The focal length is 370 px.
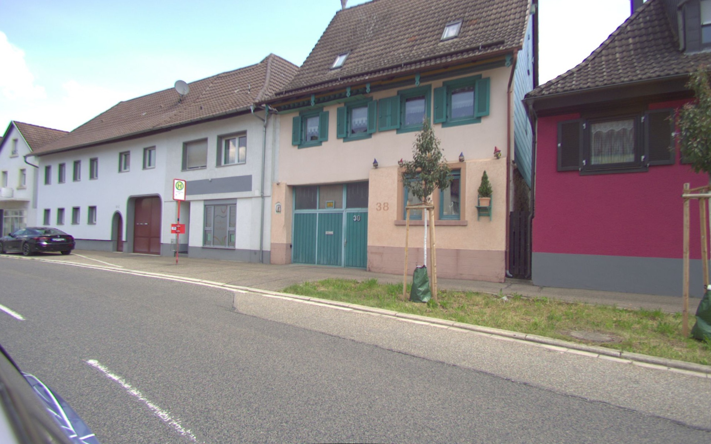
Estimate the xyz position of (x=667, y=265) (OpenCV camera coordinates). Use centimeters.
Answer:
(673, 92, 782)

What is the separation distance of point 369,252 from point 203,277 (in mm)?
5191

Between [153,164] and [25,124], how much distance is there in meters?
16.7

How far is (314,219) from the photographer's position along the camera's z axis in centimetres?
1361

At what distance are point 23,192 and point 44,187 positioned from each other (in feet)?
10.2

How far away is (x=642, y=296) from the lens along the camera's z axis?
732 centimetres

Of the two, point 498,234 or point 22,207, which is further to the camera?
point 22,207

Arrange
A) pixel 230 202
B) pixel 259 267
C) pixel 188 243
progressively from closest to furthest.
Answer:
pixel 259 267, pixel 230 202, pixel 188 243

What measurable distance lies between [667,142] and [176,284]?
11.6 meters

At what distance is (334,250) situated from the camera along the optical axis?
1308 centimetres

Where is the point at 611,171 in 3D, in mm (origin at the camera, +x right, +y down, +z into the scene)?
(5954, -1087, 8417)

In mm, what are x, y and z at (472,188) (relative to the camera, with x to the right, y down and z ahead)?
(3358, -861, 10099)

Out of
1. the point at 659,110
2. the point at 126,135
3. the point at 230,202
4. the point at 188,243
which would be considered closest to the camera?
the point at 659,110

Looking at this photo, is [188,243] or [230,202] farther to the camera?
[188,243]

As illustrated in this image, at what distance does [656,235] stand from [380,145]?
7.37 m

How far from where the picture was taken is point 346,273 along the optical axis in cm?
1108

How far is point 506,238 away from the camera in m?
9.59

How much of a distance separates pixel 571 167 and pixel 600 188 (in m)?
0.77

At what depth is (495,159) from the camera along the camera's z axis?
9.80 meters

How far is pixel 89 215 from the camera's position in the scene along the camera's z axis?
21835 millimetres

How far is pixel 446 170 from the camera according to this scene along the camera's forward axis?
7.18 metres

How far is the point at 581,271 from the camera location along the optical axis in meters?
8.66

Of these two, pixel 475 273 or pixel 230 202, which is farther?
pixel 230 202
